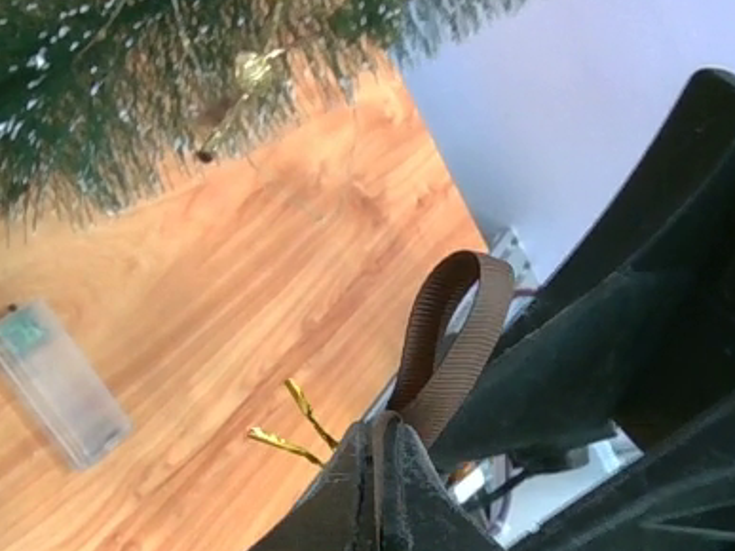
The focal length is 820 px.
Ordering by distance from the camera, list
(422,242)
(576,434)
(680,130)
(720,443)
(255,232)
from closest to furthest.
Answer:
(720,443), (680,130), (576,434), (255,232), (422,242)

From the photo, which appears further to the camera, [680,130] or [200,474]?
[200,474]

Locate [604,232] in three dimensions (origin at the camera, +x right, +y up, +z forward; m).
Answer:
(0.056, 0.010, 0.195)

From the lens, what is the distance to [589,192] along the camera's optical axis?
819 mm

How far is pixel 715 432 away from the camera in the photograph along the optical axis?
0.528 feet

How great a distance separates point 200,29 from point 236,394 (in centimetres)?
27.2

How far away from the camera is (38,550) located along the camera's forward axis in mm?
353

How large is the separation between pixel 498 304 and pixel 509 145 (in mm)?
695

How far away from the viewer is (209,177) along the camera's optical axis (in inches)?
20.60

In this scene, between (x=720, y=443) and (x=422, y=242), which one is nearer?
(x=720, y=443)

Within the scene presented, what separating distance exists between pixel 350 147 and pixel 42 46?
419 mm

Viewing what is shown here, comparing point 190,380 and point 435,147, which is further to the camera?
point 435,147

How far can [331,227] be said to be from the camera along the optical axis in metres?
0.611

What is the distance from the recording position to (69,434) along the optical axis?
36.9 cm

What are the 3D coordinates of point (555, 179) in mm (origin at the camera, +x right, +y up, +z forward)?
(188, 94, 822)

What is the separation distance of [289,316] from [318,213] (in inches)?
3.71

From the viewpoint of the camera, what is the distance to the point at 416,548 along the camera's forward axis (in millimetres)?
86

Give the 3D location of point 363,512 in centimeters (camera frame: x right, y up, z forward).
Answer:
(0.0, -2.9, 9.9)

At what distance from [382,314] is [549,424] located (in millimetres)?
420

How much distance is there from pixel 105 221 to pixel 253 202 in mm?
123

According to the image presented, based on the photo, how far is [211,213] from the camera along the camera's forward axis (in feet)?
1.680

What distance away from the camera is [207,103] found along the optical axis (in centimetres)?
24.5

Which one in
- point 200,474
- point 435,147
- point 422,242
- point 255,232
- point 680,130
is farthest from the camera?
point 435,147
